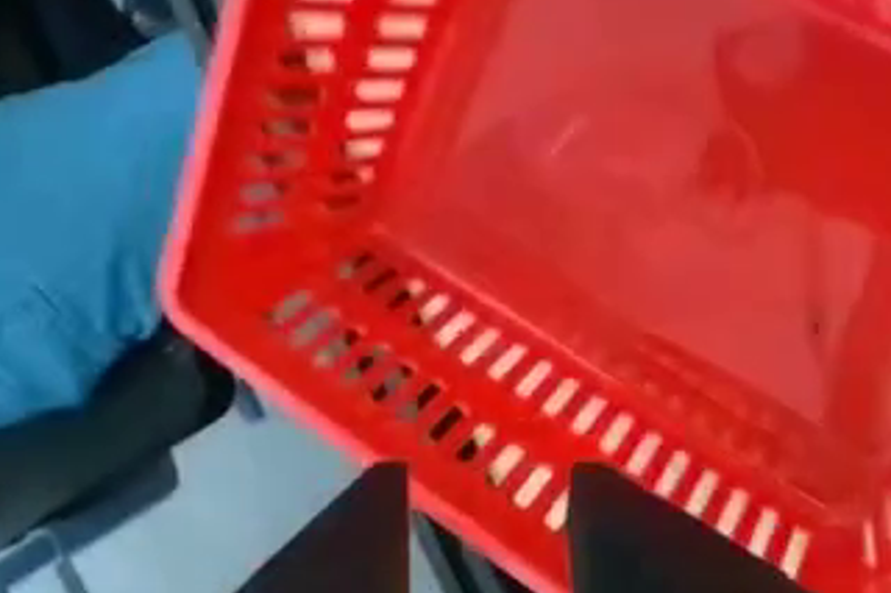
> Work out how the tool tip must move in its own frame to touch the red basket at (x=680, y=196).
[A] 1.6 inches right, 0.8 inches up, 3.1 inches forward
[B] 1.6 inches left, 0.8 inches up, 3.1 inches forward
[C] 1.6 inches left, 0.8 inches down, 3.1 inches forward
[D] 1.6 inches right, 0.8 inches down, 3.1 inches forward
A
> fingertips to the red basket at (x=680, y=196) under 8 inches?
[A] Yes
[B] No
A
